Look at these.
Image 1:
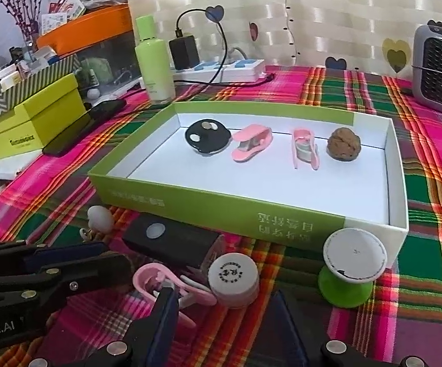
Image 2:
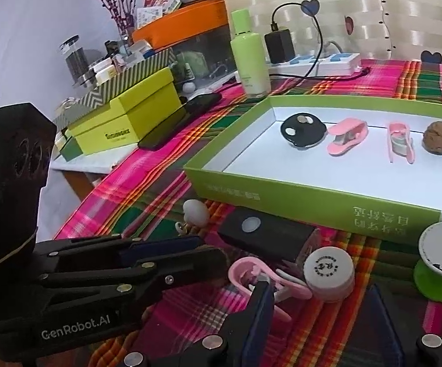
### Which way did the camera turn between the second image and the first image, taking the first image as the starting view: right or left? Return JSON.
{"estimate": "left"}

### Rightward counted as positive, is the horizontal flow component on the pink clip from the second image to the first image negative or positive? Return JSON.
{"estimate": "negative"}

